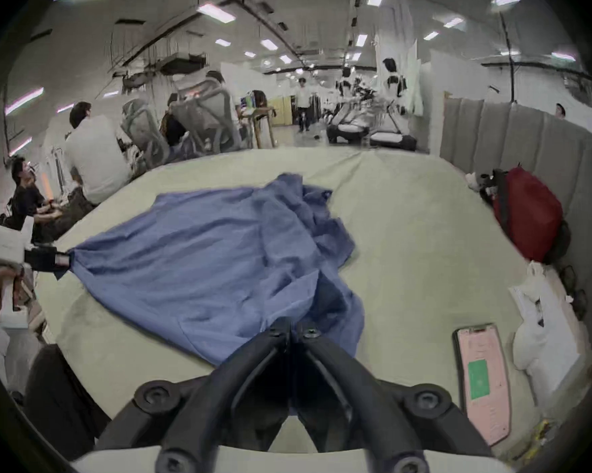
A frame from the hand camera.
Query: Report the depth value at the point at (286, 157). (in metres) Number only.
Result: 0.789
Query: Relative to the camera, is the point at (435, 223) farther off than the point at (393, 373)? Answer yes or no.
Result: yes
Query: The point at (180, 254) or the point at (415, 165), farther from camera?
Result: point at (415, 165)
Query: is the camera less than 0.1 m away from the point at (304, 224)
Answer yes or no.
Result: no
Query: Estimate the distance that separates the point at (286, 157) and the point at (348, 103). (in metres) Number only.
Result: 3.144
